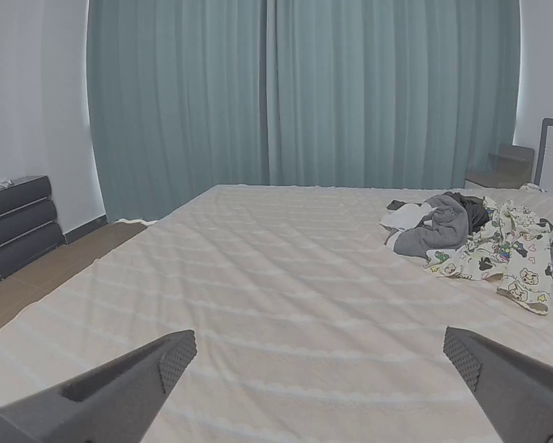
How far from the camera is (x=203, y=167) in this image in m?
1.904

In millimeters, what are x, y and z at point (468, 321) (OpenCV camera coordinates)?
(353, 198, 406)

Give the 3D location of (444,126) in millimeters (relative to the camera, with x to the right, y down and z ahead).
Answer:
(1067, -604, 1427)

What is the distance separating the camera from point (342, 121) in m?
1.558

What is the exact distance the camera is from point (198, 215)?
43.62 inches

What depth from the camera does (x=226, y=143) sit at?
5.845 feet

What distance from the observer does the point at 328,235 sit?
2.777 feet

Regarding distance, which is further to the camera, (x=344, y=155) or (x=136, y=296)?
(x=344, y=155)

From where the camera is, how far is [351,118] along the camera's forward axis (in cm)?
153.6

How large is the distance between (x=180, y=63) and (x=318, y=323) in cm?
190.4

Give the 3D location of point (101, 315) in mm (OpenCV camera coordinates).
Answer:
(-380, 204, 519)

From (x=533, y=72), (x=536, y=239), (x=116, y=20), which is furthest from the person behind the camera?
(x=116, y=20)

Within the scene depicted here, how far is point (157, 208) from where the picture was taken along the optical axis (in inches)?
85.24

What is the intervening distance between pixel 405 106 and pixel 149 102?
1820 millimetres

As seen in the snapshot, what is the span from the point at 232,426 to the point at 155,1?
2383mm

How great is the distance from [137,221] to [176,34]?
61.30 inches

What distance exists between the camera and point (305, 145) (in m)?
1.663

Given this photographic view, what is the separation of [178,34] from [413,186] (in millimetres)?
1955

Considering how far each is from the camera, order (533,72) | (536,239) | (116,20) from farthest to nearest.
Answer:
(116,20), (533,72), (536,239)

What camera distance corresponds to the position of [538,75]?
39.35 inches

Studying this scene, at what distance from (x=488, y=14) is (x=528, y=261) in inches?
69.97

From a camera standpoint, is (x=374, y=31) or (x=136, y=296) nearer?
(x=136, y=296)
